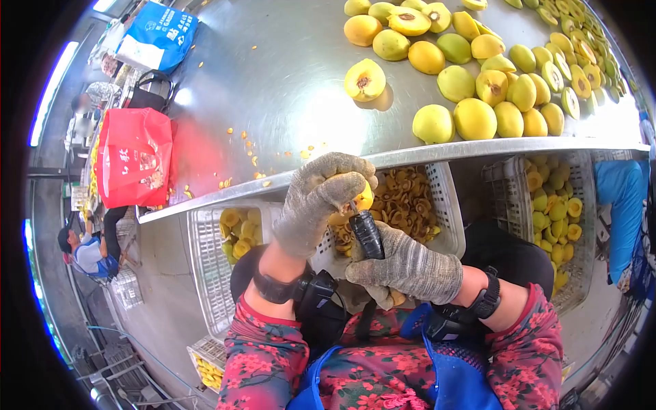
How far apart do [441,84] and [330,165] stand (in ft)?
0.753

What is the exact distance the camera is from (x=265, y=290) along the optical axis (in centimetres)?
22.2

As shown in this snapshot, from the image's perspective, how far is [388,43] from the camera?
0.838 feet

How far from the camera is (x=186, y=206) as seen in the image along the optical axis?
335 millimetres

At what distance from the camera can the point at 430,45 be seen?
0.242 meters

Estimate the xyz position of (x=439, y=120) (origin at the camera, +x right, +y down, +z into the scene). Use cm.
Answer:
(12.8, -11.6, 24.5)

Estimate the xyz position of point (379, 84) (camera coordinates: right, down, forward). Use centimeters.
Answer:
(5.0, -17.7, 26.3)

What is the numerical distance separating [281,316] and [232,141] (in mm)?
331

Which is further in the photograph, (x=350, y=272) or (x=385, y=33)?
(x=385, y=33)

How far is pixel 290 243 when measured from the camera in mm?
200

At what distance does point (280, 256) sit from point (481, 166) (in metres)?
0.711

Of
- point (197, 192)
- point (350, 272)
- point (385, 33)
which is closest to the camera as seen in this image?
point (350, 272)

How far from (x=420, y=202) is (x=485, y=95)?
376mm

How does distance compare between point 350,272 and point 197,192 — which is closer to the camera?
point 350,272

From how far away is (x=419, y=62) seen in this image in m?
0.258

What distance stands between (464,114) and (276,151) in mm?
303

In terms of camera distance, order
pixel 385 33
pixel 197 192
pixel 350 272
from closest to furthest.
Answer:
pixel 350 272 → pixel 385 33 → pixel 197 192

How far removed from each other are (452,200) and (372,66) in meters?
0.302

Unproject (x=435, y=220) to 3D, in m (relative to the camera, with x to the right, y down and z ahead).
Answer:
(0.272, 0.041, 0.584)

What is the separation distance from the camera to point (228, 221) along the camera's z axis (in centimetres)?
66.1

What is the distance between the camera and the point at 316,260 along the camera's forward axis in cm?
49.1

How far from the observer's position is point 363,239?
212 millimetres
